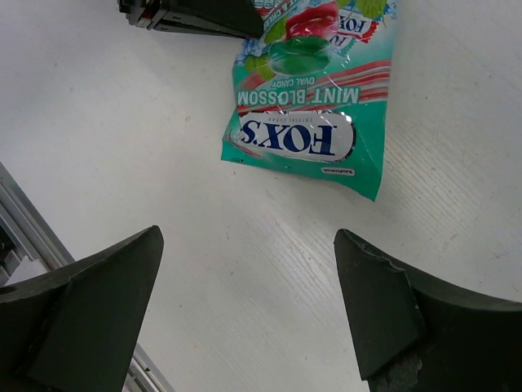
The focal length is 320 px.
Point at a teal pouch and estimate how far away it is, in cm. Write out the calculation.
Position in the image: (312, 79)
Endpoints: (233, 85), (387, 100)
Size in the image = √((387 − 233)² + (100 − 85)²) = 155 px
Real size ≈ 11.5 cm
Depth = focal length × real size ÷ size in the image = 320 × 11.5 ÷ 155 = 23.7 cm
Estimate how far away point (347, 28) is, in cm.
22.0
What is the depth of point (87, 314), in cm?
8.6
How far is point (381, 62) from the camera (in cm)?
21.3
